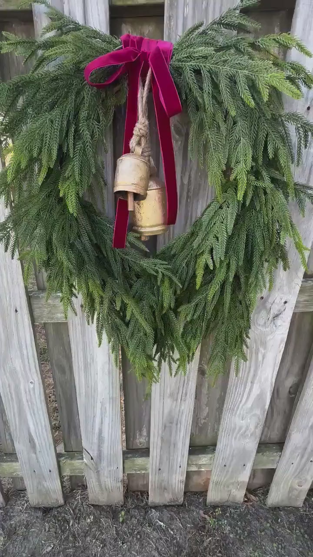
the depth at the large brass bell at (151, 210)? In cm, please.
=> 75.3 cm
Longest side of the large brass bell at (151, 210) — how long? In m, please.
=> 0.128 m
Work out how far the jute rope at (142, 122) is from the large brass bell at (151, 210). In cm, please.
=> 14.8 cm
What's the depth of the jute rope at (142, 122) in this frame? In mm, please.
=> 709 mm
